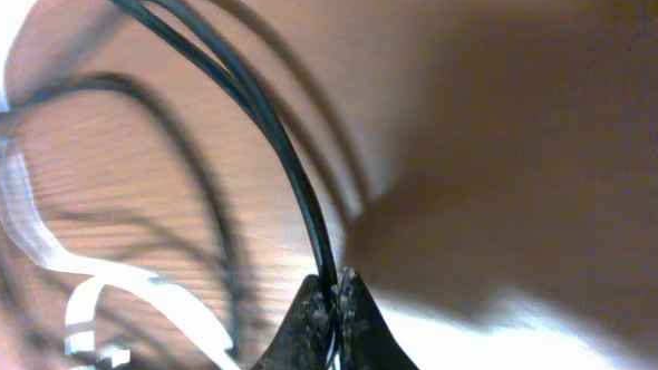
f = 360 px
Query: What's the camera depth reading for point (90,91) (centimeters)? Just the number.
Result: 14.5
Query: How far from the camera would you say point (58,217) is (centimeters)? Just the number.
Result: 16.8
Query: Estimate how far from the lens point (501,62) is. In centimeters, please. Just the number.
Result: 8.4
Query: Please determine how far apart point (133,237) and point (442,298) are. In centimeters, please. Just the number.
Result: 12.1
